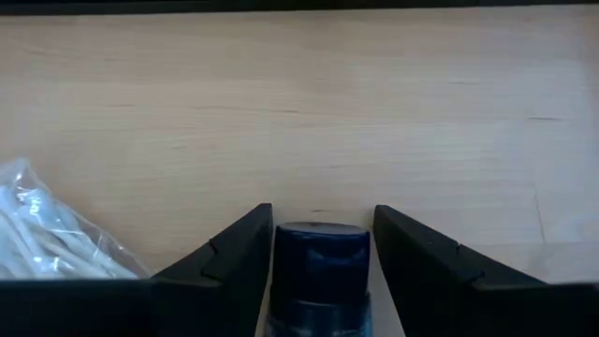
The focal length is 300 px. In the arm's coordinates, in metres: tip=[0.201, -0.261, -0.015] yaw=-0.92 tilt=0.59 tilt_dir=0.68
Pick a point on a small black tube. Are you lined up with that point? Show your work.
Small black tube: at (321, 271)
Spot straight below the gripper: (327, 219)
Offset right in the image ≈ -0.004 m
Offset up in the image ≈ -0.016 m
Image right, in the arm's axes = (cos(yaw), sin(yaw)) = (cos(-0.92), sin(-0.92)) = (0.606, -0.796)
Image up, in the arm's axes = (-sin(yaw), cos(yaw)) = (0.796, 0.606)
Move = offset right × image right + offset up × image up = -0.004 × (0.606, -0.796) + (-0.016) × (0.796, 0.606) = (-0.015, -0.007) m
Goal = tip + move = (0.201, -0.261) + (-0.015, -0.007) = (0.186, -0.268) m
Distance to move = √((-0.015)² + (-0.007)²) = 0.017 m
Lined up (within 0.02 m)? 0.017 < 0.02, so yes
